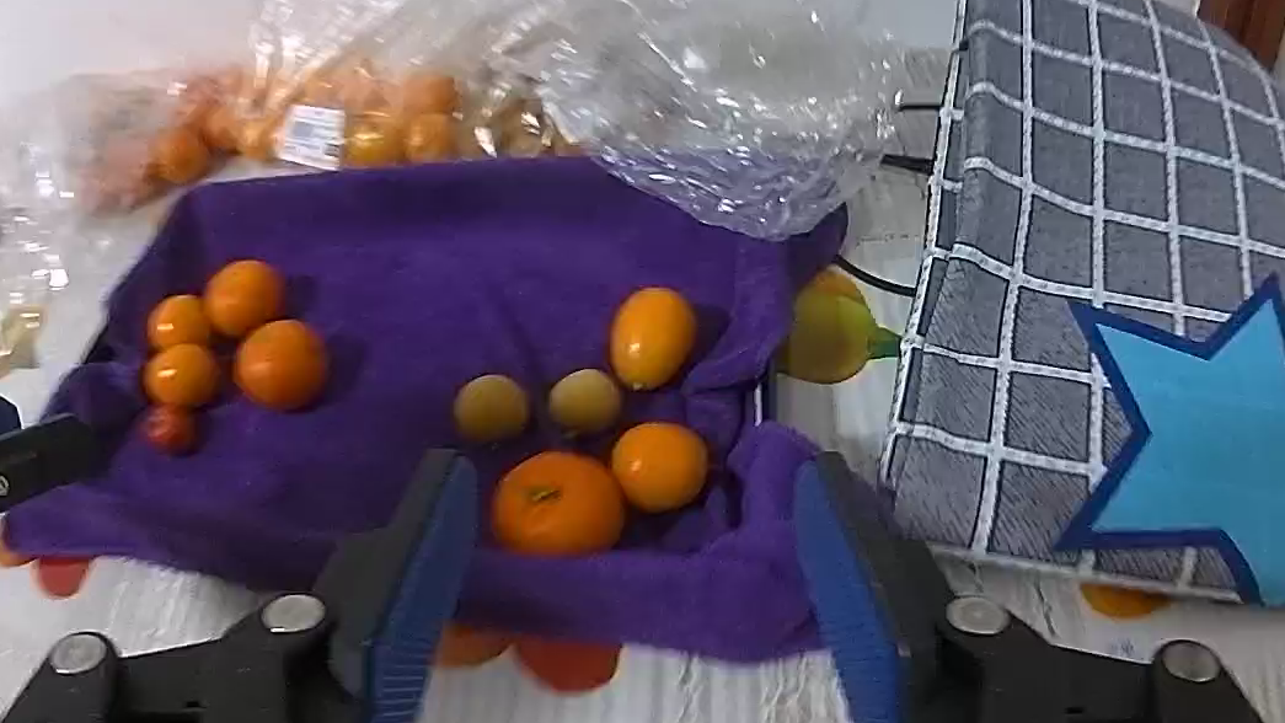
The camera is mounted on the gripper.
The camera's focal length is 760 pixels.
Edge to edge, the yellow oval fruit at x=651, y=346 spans three centimetres.
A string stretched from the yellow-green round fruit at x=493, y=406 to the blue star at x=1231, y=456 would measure twenty-eight centimetres.
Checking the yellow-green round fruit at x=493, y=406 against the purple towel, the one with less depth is the yellow-green round fruit.
